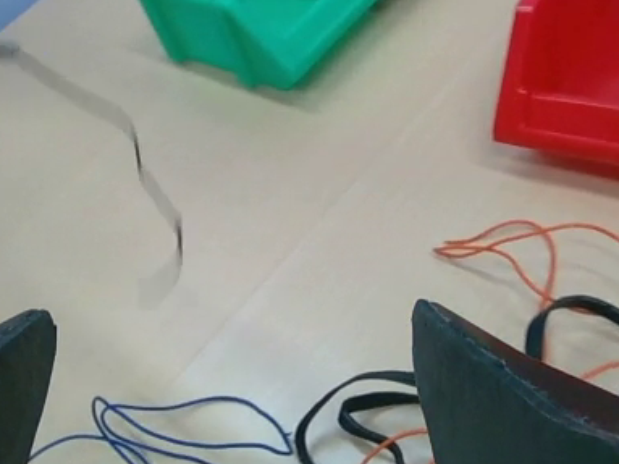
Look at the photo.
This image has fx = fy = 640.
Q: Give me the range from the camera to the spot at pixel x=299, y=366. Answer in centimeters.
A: I'd say 32.2 cm.
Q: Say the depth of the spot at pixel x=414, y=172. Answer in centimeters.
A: It's about 38.1 cm away.
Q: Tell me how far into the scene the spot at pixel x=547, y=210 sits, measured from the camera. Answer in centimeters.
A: I'd estimate 34.0 cm.
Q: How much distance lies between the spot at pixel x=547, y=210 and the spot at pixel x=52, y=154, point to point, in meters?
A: About 0.370 m apart.
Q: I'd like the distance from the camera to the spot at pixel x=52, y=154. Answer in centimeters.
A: About 50.0 cm from the camera.
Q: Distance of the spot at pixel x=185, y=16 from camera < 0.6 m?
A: yep
